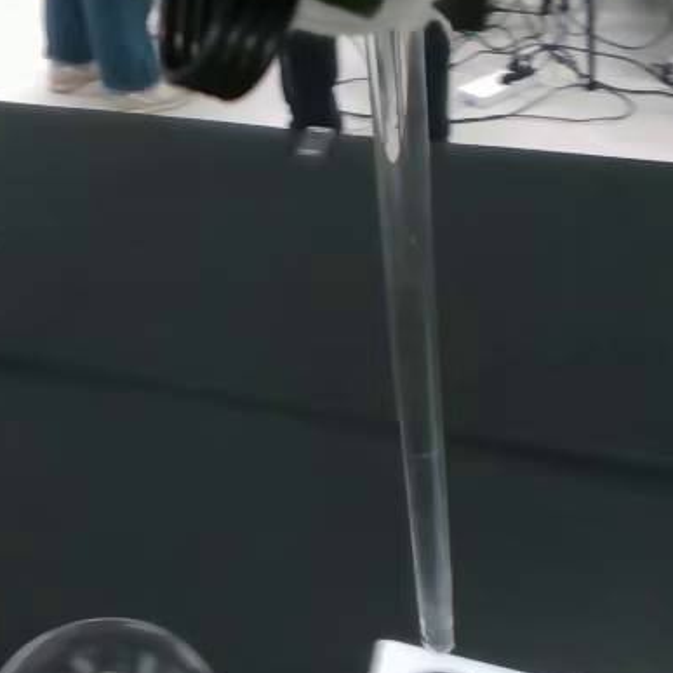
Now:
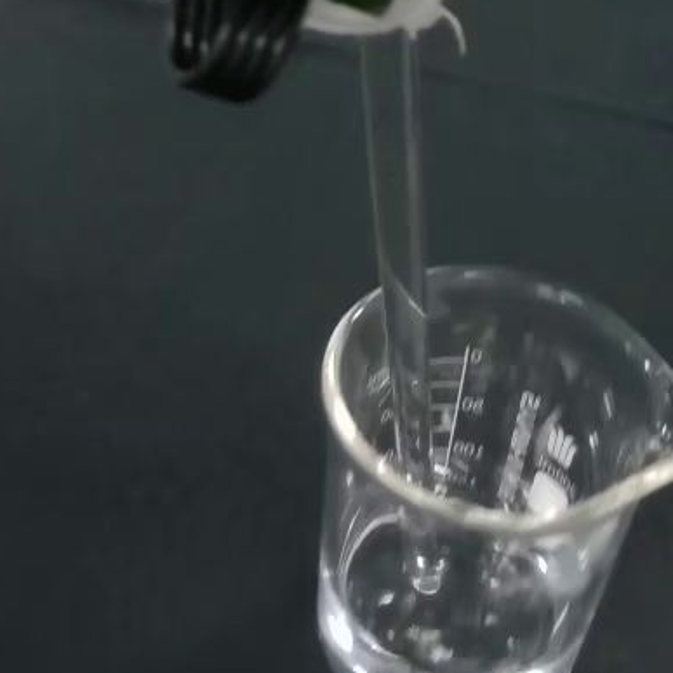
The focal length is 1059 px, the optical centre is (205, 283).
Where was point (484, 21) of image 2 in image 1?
[161, 328]
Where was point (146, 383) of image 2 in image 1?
out of view
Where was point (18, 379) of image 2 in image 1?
out of view
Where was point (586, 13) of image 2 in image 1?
[239, 312]
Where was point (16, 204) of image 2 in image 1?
out of view
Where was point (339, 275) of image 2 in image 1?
[45, 581]
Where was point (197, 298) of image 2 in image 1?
out of view
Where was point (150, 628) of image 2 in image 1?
out of view
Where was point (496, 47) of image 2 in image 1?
[170, 351]
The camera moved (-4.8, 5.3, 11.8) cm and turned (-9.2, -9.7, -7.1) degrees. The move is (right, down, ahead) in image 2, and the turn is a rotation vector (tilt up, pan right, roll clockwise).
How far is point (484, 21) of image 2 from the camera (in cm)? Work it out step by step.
In image 1: (161, 328)
Lens distortion: small
Corrected for the turn = (161, 328) rotated by (9.2, 9.7, 7.1) degrees = (347, 162)
Disparity in y = 162 − 21 = 141 px
Pixels from centre = 162 − 283 = -121 px
Depth = (focal length × move down − pixels from centre × move ahead) ÷ disparity = (1059 × 5.3 − (-121) × 11.8) ÷ 141 = (5612.7 − (-1427.8)) ÷ 141 = 7040.5 ÷ 141 = 49.9 cm
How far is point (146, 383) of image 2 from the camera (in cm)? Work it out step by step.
In image 1: out of view, so can't triangulate
Depth ≈ 34.3 cm
